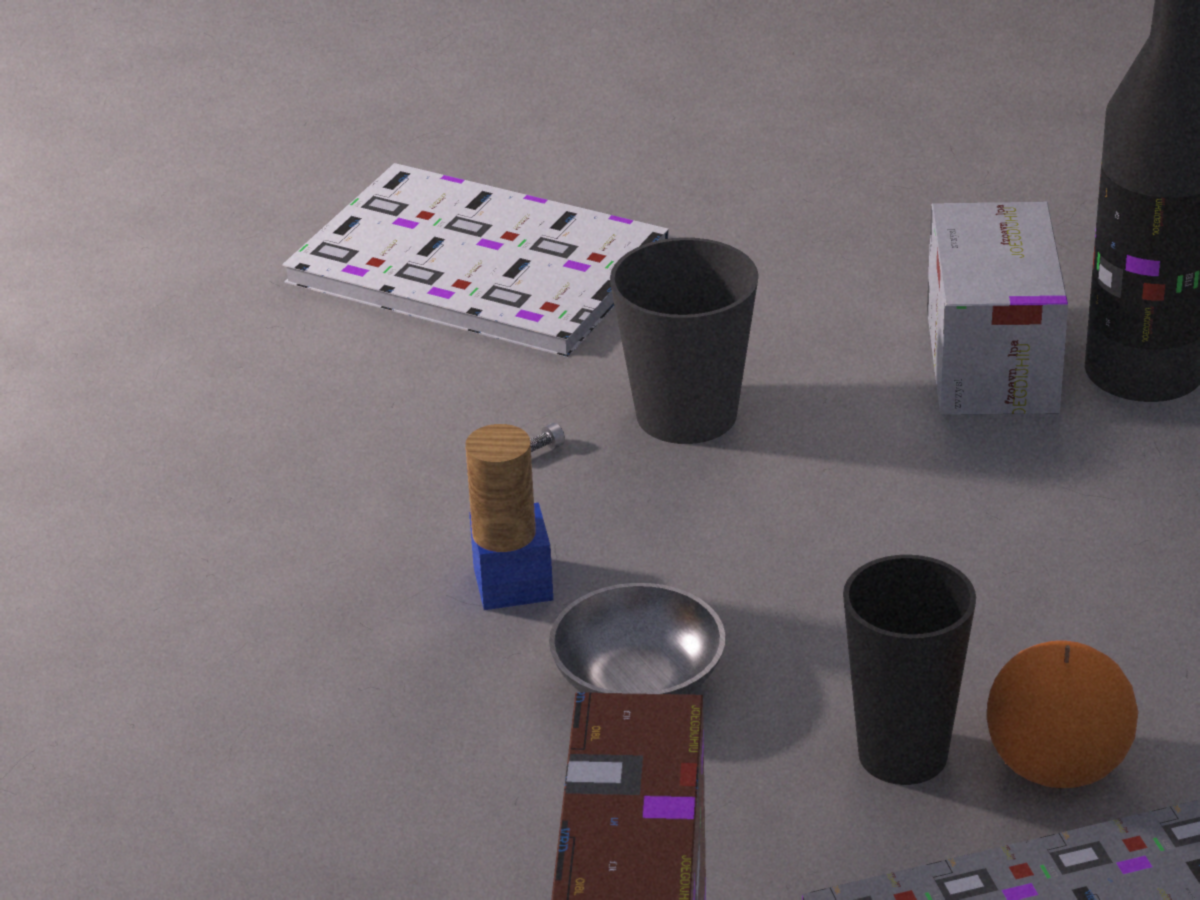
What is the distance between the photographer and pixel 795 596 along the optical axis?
5.261 ft

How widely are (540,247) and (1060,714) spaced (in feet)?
2.011

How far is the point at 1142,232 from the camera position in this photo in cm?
167.9

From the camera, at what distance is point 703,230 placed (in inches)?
76.11

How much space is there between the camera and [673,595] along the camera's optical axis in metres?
1.566

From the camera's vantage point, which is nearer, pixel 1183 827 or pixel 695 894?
pixel 695 894

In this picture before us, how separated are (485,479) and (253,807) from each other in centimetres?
22.5

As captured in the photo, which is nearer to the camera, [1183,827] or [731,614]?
[1183,827]

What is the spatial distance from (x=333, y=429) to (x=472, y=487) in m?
0.217

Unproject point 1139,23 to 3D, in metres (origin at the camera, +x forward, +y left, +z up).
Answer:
(2.160, -0.421, 0.333)

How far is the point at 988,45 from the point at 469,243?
488mm

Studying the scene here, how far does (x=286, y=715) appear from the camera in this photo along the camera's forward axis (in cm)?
153.5

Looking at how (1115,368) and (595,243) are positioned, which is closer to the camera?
(1115,368)

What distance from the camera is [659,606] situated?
1571 millimetres

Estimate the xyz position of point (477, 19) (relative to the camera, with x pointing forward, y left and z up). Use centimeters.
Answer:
(220.3, 9.8, 34.3)

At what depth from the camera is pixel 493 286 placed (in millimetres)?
1856

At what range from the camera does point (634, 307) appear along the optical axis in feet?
5.470
